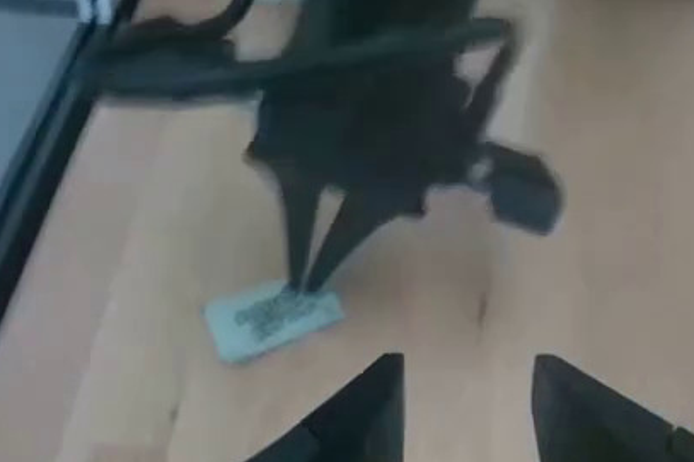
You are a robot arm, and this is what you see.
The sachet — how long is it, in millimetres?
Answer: 63
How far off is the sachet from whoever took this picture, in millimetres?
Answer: 271
